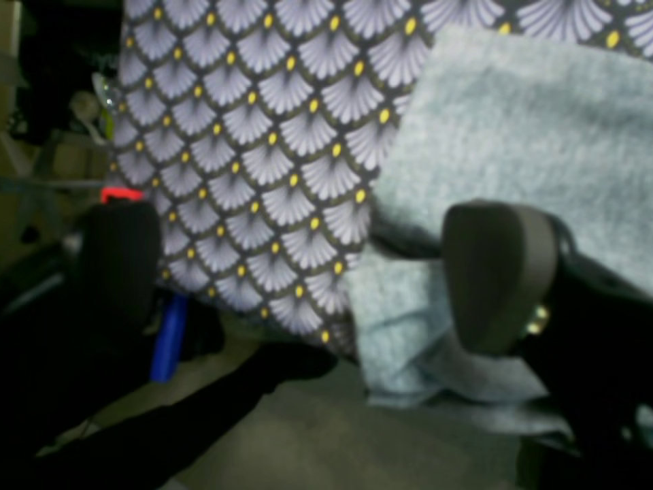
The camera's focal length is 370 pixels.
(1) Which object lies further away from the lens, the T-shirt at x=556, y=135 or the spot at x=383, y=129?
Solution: That's the spot at x=383, y=129.
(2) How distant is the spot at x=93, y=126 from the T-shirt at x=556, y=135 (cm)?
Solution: approx 93.0 cm
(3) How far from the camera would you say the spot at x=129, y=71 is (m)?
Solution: Close to 0.233 m.
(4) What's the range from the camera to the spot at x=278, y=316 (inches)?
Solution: It's roughly 8.4 in from the lens.
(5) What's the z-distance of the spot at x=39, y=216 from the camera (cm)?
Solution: About 152.1 cm from the camera.
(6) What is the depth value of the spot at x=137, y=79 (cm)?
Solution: Around 23.2 cm.
